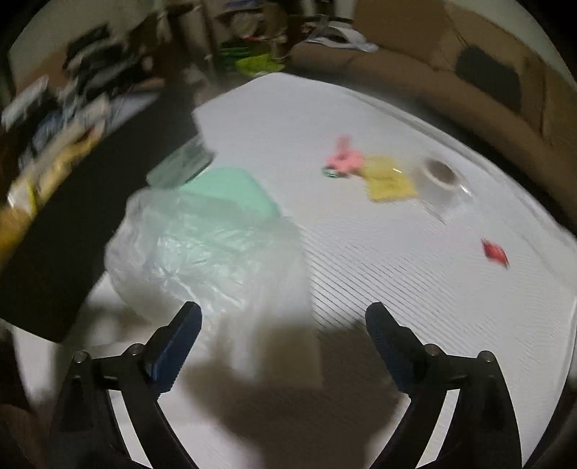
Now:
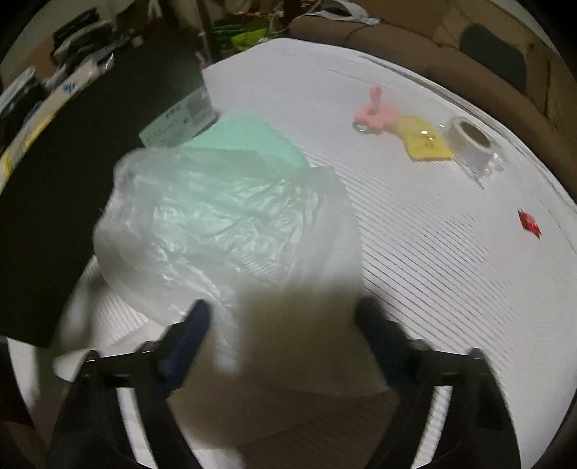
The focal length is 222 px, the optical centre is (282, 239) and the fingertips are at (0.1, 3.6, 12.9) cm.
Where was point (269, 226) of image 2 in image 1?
[239, 259]
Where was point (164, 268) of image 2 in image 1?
[162, 283]
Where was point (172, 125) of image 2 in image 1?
[173, 168]
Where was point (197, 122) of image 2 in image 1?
[193, 165]
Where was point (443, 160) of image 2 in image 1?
[403, 198]
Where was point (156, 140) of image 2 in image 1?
[160, 181]
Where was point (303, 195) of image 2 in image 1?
[265, 238]
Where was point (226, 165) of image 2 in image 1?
[212, 211]
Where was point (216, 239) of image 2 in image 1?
[201, 265]
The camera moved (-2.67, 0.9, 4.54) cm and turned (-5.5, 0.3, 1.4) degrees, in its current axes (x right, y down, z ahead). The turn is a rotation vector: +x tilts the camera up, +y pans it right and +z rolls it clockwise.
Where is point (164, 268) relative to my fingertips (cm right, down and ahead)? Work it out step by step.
In image 1: (162, 283)
Lens distortion: too large to triangulate
Depth by eye ≈ 13.6 cm
Right of the camera ≈ -8.1 cm
Down from the camera ≈ 2.0 cm
From the fingertips = (right, down, depth) − fingertips = (-8.1, 2.0, 13.6) − (0.1, 3.6, 12.9) = (-8.2, -1.6, 0.7) cm
Between the fingers? no
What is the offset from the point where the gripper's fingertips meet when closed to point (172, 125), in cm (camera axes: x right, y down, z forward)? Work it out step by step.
In image 1: (173, 168)
Lens distortion: too large to triangulate
Depth by eye ≈ 17.6 cm
Right of the camera ≈ -10.7 cm
Down from the camera ≈ -11.1 cm
From the fingertips = (right, down, depth) − fingertips = (-10.7, -11.1, 17.6) − (0.1, 3.6, 12.9) = (-10.8, -14.7, 4.7) cm
Between the fingers? no
